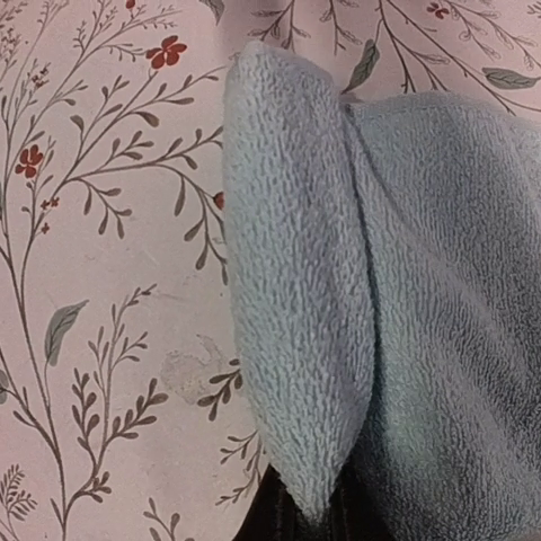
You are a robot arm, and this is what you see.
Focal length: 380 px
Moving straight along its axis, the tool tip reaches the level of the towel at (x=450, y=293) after 0.035 m.
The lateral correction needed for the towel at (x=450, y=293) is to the right.
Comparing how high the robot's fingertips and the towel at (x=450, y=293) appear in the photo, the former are lower.
